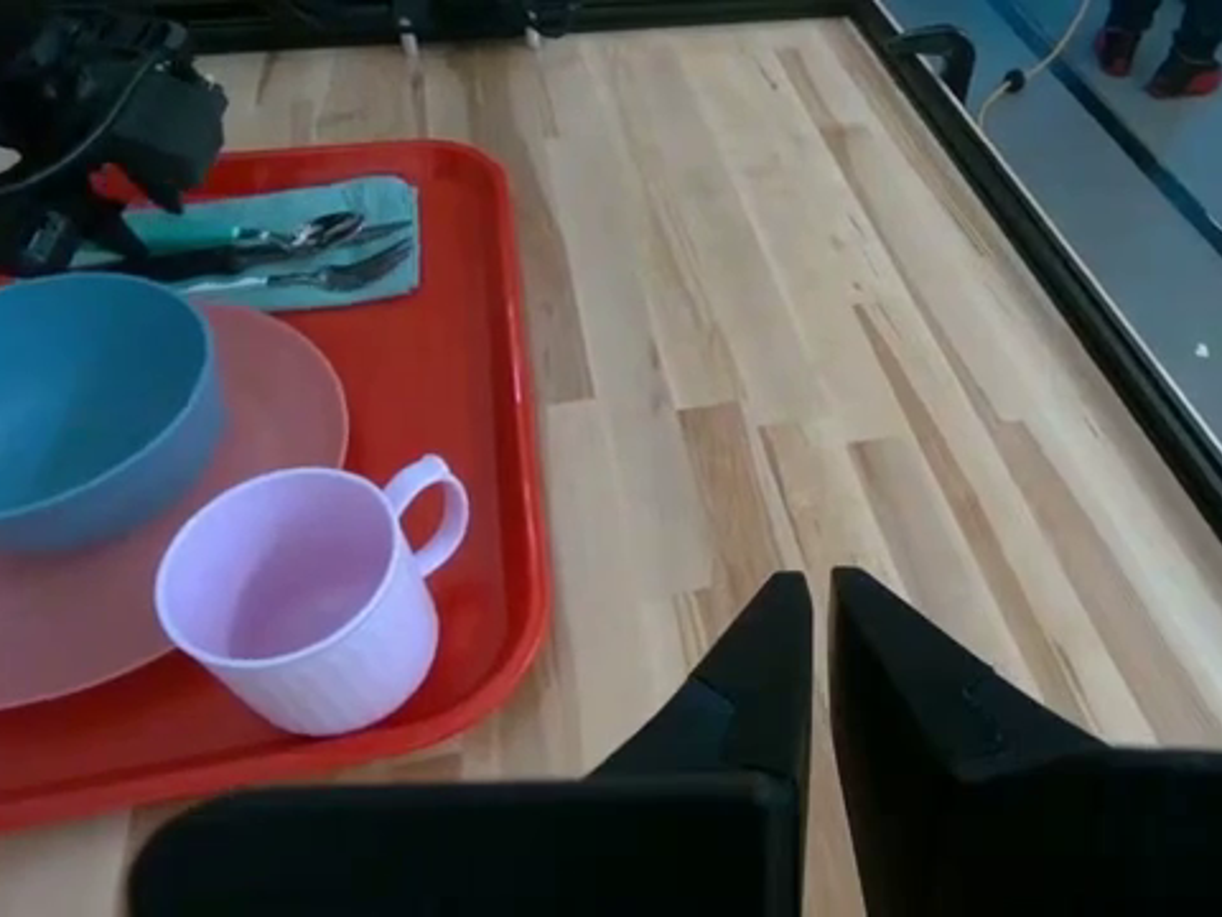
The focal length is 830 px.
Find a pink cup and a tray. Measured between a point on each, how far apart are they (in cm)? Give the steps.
Pink cup: pixel (296, 607), depth ≈ 36.4 cm
Tray: pixel (143, 739), depth ≈ 34.6 cm
Offset across the image ≈ 7.6 cm
Depth offset = 36.4 - 34.6 = 1.8 cm
Straight-line distance = √(offset across the image² + depth offset²) = √(7.6² + 1.8²) = 7.8 cm
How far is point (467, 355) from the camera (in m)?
0.498
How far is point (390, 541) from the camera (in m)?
0.331
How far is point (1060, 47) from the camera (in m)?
2.687
